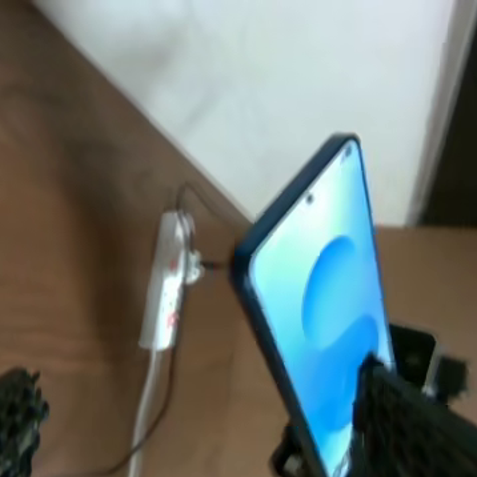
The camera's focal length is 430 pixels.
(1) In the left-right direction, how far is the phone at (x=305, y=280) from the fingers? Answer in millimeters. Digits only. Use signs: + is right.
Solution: 39
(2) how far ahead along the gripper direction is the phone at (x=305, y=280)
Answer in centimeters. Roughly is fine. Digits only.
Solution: 6
